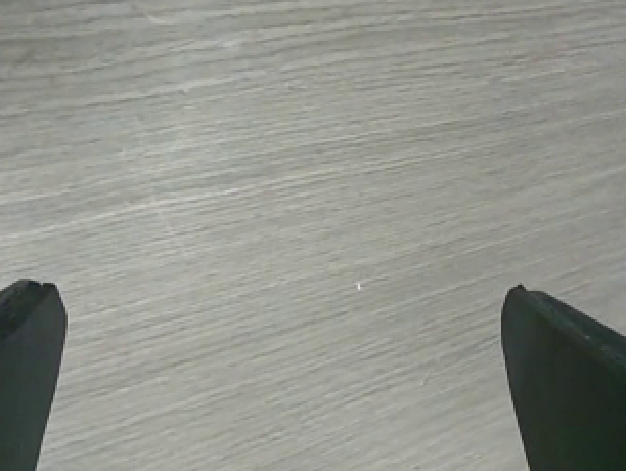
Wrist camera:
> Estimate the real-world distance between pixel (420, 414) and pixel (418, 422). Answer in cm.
0.4
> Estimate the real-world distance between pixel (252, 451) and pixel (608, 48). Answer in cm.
22.7
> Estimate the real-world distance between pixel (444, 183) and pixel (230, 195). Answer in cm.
9.7
